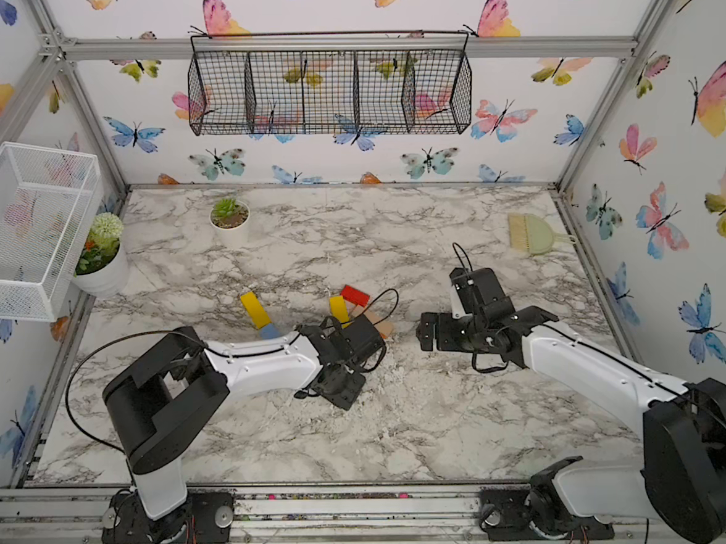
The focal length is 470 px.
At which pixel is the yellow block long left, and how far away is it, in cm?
(261, 319), 98.3 cm
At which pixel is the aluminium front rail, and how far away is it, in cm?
(441, 512), 76.4 cm
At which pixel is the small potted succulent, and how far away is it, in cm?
(229, 216), 105.8 cm
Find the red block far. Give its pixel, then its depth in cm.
(353, 295), 103.2 cm
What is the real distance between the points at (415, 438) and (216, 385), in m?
0.511
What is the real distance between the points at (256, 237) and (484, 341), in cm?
61.9
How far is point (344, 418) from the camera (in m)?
0.859
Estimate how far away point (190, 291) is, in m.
1.034
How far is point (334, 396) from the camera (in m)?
0.790
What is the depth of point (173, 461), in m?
0.498
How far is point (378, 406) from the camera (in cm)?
87.2
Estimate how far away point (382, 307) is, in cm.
100.7
